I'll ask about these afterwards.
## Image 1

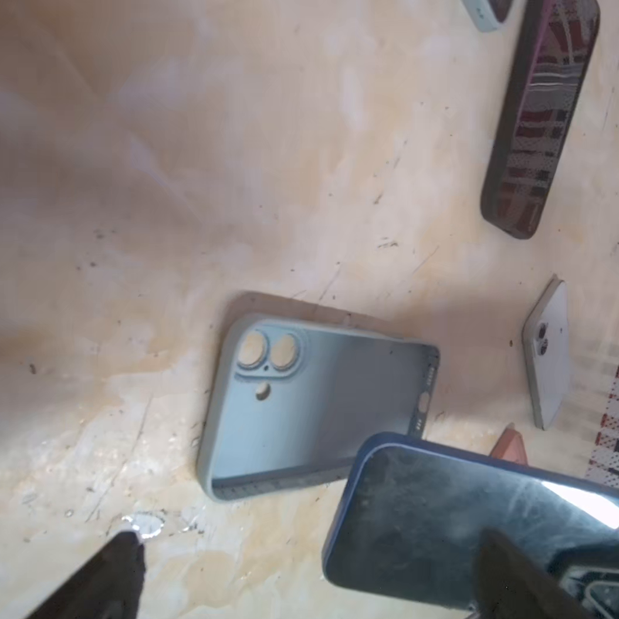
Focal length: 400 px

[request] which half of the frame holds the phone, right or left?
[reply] right
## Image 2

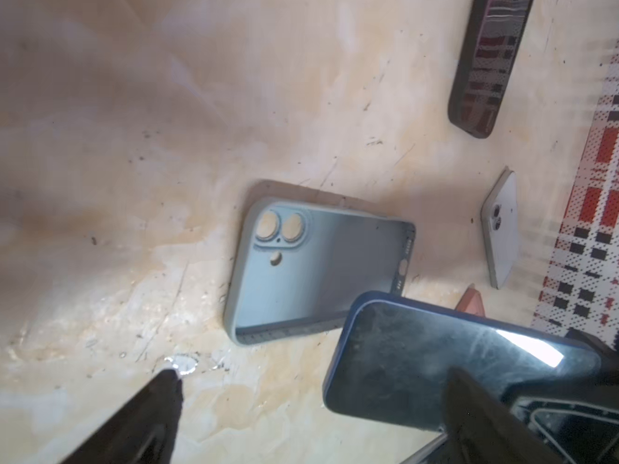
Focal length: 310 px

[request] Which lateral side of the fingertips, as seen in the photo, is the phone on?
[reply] right
